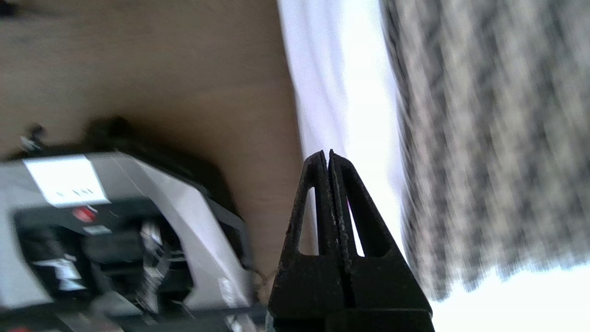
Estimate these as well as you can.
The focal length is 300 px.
> Can you tell how far pixel column 203, row 198 is from the camera (cm)?
Approximately 62.7 cm.
> From where this photo was taken, how far away is pixel column 22, row 228 (cm)?
Approximately 61.0 cm.
> Guess how far pixel column 97, row 234 is from the lens. (Unit: cm)
Approximately 67.0 cm.
> Which is at a greater distance from the camera, pixel column 275, row 127 or pixel column 205, row 36?
Pixel column 275, row 127.
> Work out how far pixel column 221, row 188 is from the camera's viewpoint. (Unit: cm)
Approximately 72.8 cm.
